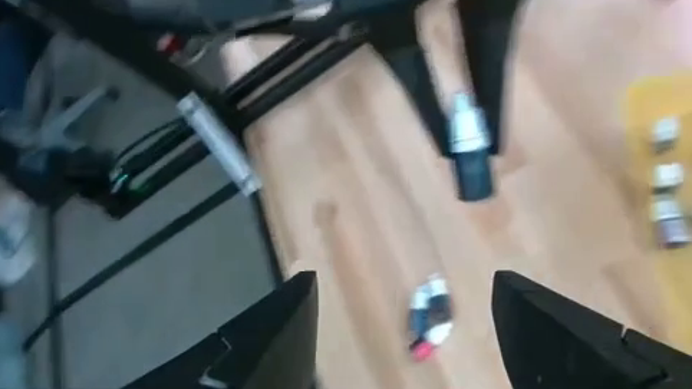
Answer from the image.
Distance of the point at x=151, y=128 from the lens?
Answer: Roughly 2277 millimeters.
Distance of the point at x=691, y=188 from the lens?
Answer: I'd estimate 399 millimeters.
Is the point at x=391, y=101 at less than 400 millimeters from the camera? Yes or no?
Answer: No
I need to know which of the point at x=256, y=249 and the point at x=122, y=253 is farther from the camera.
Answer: Farther: the point at x=122, y=253
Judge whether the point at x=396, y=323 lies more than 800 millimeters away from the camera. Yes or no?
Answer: No
